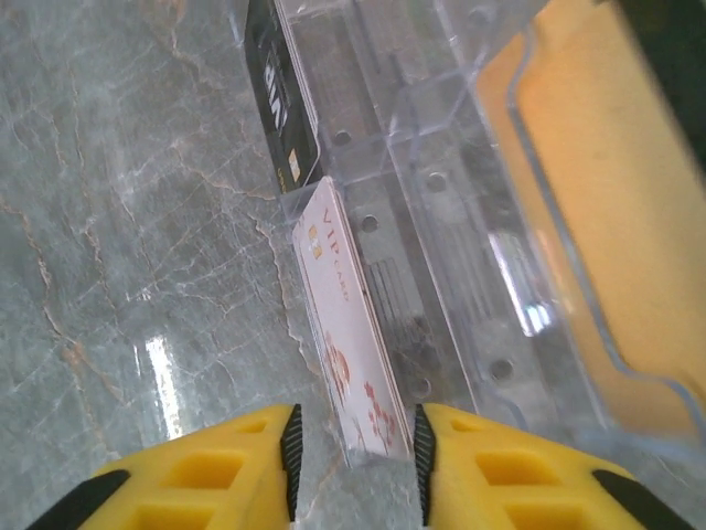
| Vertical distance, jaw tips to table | 8.3 centimeters |
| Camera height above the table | 18.1 centimeters |
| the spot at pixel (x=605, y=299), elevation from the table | 8.4 centimeters |
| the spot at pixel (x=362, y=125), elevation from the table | 0.0 centimeters |
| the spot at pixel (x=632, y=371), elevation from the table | 8.4 centimeters |
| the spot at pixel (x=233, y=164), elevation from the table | 0.0 centimeters |
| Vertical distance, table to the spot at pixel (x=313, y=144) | 4.8 centimeters |
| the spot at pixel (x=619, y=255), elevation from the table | 9.0 centimeters |
